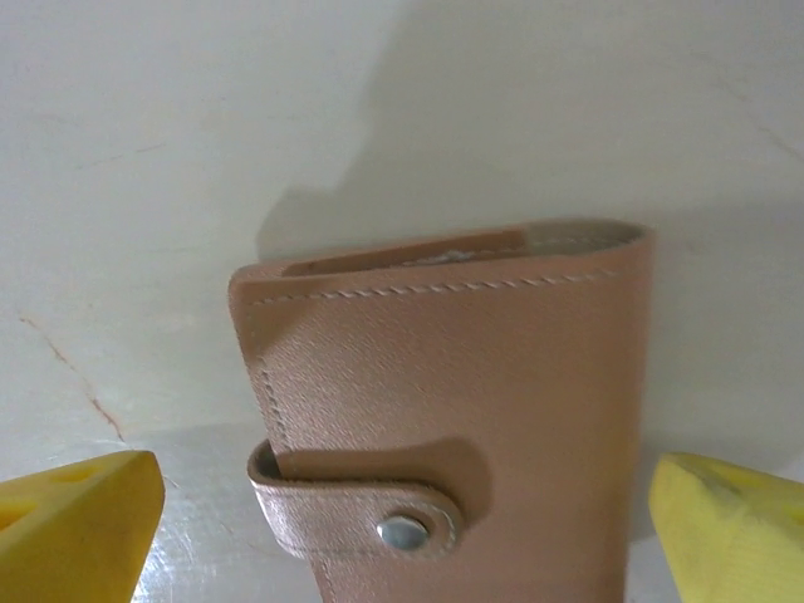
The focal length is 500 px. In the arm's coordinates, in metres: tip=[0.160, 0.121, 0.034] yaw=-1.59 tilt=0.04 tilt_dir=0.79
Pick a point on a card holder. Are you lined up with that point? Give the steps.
Card holder: pixel (465, 402)
Going straight down, the gripper lands at: (406, 478)
Gap right in the image ≈ 0.011 m
Gap up in the image ≈ 0.018 m
Image right, in the arm's axes = (cos(yaw), sin(yaw)) = (cos(-1.59), sin(-1.59)) = (-0.019, -1.000)
Image up, in the arm's axes = (-sin(yaw), cos(yaw)) = (1.000, -0.019)
Move = gap right · image right + gap up · image up = 0.011 · (-0.019, -1.000) + 0.018 · (1.000, -0.019) = (0.018, -0.011) m
Goal = tip + move = (0.160, 0.121) + (0.018, -0.011) = (0.178, 0.110) m
Distance to move = √(0.018² + (-0.011)²) = 0.021 m
Lined up (within 0.02 m)? 0.021 ≥ 0.02, so no
